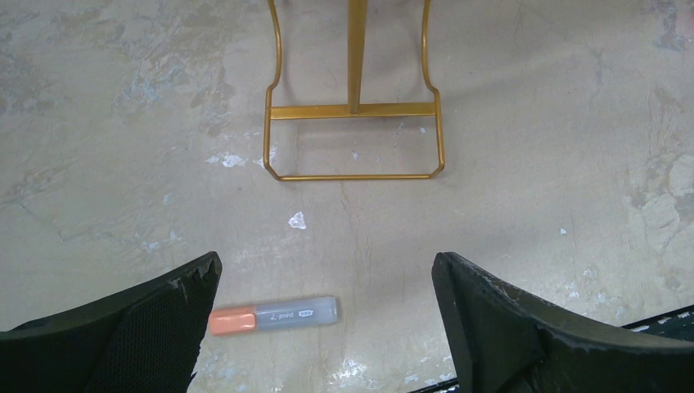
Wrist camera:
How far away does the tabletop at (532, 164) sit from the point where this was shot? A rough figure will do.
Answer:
The camera is 0.34m from the tabletop at (532, 164).
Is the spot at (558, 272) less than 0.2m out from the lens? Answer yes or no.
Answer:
No
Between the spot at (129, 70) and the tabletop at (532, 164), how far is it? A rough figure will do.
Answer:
They're about 0.42m apart.
